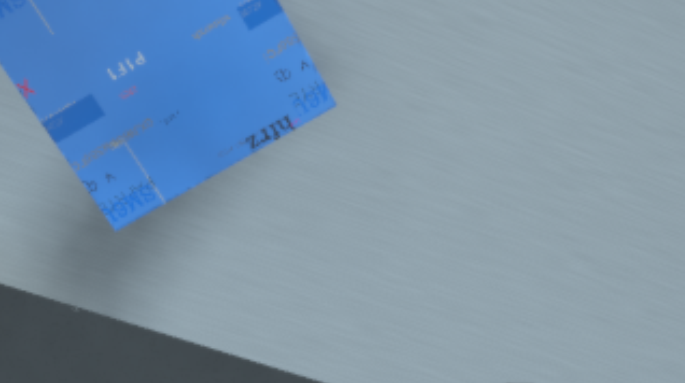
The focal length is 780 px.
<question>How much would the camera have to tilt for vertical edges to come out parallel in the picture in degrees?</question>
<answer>roughly 70°</answer>
